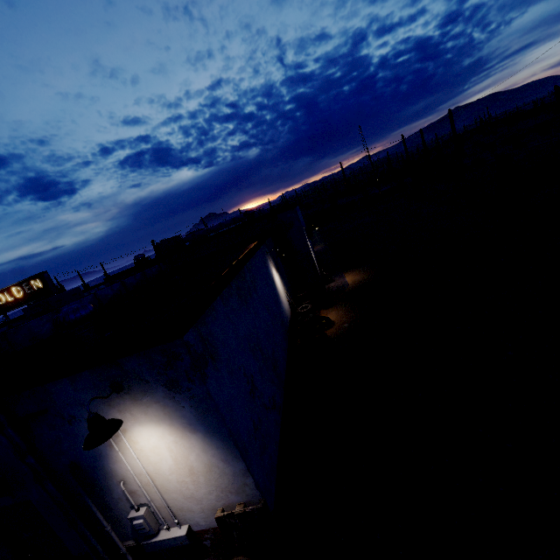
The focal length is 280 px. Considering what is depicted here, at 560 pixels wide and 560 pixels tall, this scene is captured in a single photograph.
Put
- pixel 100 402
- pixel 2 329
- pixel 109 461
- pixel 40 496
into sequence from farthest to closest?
1. pixel 2 329
2. pixel 40 496
3. pixel 109 461
4. pixel 100 402

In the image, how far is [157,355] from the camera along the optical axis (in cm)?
365

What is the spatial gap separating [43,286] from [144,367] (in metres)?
19.7

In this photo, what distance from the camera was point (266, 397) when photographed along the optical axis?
225 inches

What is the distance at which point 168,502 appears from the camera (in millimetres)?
4359

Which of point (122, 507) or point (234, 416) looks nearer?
point (234, 416)

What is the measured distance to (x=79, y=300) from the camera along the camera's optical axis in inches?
233

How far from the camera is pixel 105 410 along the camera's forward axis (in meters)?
3.96

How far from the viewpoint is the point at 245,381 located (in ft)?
16.4

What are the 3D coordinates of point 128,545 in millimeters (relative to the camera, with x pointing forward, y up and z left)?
(4629, -4390, 2510)

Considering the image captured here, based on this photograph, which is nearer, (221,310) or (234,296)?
(221,310)

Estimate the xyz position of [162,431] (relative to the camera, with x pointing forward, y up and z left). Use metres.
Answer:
(3.99, -2.16, 1.68)

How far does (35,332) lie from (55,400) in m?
1.80

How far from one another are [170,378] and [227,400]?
36.9 inches

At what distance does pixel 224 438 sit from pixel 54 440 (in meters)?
2.60

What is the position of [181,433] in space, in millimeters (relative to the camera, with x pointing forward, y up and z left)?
(3969, -2177, 1395)

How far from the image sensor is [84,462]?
4254 millimetres

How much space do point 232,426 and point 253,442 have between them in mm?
726

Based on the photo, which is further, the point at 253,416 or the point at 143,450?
the point at 253,416

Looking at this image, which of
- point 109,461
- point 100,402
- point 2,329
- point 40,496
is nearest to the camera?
point 100,402

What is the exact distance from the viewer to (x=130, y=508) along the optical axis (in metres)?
4.45

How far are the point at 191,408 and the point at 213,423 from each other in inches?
14.9

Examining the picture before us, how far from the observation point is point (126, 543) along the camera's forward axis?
462 centimetres
